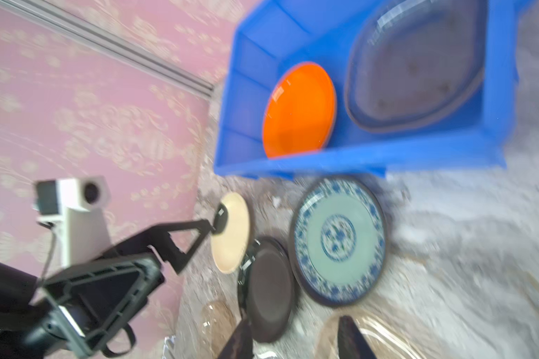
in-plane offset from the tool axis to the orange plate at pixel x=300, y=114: right: 10 millimetres, up: 29 millimetres
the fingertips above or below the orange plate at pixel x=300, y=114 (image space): below
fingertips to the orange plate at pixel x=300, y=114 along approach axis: 320 millimetres
